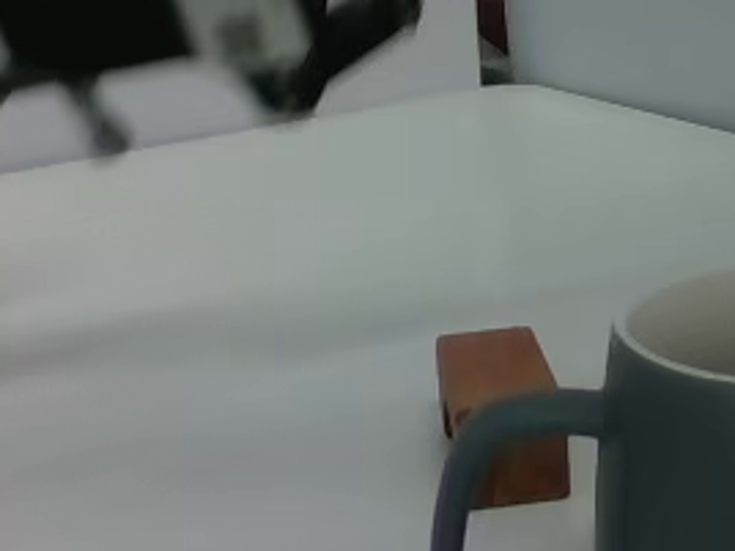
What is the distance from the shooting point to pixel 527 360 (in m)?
0.469

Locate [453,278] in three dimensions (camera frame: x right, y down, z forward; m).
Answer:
(0.034, 0.001, 0.651)

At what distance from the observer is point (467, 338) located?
0.490 metres

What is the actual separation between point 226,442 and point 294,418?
0.025 meters

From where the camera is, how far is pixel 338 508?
0.460 m

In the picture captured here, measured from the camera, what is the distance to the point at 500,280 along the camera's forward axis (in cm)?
64.2

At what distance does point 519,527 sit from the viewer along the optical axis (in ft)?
1.436

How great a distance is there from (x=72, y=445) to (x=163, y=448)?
29mm

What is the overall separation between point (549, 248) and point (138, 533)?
10.65 inches

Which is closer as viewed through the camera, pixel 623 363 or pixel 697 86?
pixel 623 363

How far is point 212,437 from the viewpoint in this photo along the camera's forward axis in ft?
1.703

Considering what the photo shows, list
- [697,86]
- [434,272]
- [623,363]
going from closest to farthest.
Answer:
[623,363], [434,272], [697,86]

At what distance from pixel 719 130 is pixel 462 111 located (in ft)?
0.545

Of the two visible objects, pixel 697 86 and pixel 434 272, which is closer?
pixel 434 272

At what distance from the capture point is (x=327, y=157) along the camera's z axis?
0.869 metres

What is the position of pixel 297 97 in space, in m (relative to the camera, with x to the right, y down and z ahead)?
(-0.021, -0.053, 0.498)

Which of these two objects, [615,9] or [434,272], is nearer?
[434,272]

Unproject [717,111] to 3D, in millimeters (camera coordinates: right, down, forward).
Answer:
(182, -86, 853)

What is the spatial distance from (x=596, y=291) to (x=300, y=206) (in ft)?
0.663

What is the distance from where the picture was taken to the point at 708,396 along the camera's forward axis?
292mm

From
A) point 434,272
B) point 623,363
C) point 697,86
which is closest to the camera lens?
point 623,363

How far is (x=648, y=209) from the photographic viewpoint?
72.3 centimetres

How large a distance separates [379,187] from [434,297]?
180 millimetres
